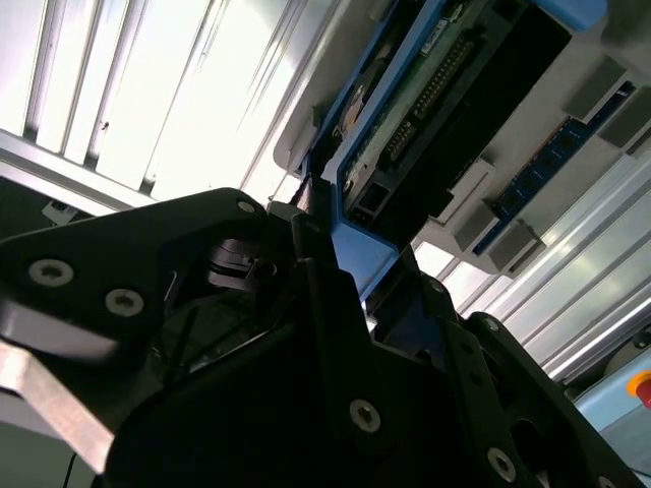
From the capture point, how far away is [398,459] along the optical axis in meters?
0.065

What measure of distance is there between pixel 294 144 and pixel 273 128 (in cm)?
2.0

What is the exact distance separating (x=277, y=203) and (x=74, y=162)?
0.224 m

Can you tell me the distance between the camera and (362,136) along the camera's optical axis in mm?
147

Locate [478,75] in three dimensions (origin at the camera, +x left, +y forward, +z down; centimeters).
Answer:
(-4.1, 10.6, -4.4)

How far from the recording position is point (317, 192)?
0.479ft

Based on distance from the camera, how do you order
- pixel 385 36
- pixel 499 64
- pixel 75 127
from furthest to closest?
pixel 75 127, pixel 385 36, pixel 499 64

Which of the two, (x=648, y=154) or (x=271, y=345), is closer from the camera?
(x=271, y=345)

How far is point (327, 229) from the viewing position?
12.5 cm

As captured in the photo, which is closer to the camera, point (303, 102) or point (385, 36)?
point (385, 36)

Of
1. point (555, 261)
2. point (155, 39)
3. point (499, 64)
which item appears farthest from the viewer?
point (555, 261)

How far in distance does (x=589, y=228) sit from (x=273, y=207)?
0.294 m

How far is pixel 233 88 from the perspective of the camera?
0.257 m

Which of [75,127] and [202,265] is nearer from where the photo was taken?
[202,265]

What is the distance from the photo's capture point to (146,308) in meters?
0.069

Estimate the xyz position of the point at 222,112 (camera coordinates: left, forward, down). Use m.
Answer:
(0.067, 0.266, -0.085)

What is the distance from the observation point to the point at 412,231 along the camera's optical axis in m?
0.129

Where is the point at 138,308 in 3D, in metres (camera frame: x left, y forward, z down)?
(0.032, 0.068, 0.012)

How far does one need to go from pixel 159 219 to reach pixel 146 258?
1.5 cm

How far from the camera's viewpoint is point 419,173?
121 millimetres

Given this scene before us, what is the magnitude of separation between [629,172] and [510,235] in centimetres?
9.4

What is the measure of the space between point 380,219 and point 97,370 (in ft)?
0.292

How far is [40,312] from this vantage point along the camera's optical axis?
0.060 metres
